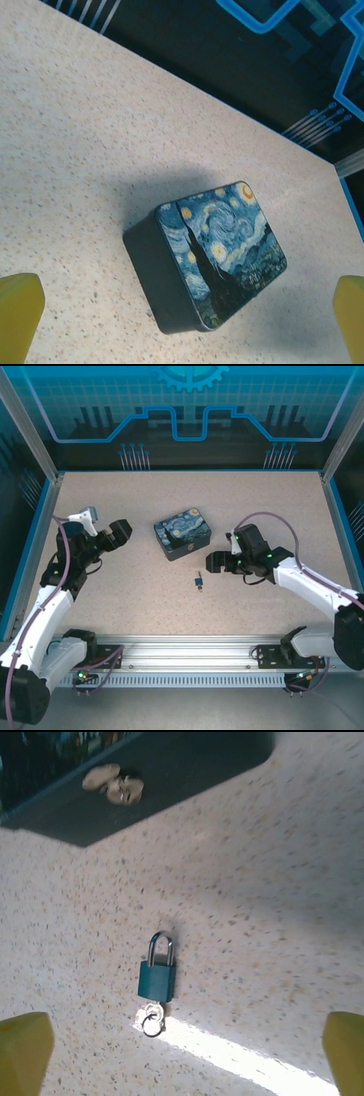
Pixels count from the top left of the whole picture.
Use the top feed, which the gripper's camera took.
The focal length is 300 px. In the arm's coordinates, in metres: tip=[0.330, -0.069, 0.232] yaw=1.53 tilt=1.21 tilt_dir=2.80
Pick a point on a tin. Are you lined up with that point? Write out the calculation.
Tin: pixel (222, 250)
Spot straight below the gripper: (19, 351)
Offset right in the picture: about 0.158 m
Offset up in the picture: about 0.103 m
Picture right, in the arm's axes = (cos(yaw), sin(yaw)) = (cos(1.53), sin(1.53)) = (0.041, 0.999)
Picture up, in the arm's axes = (-sin(yaw), cos(yaw)) = (-0.999, 0.041)
Move = offset right * picture right + offset up * picture up = 0.158 * (0.041, 0.999) + 0.103 * (-0.999, 0.041) = (-0.096, 0.162) m
Target = tip + move = (0.330, -0.069) + (-0.096, 0.162) = (0.234, 0.093) m
Distance to move = sqrt((-0.096)^2 + 0.162^2) = 0.188 m
Lined up (within 0.02 m)? 0.188 >= 0.02, so no
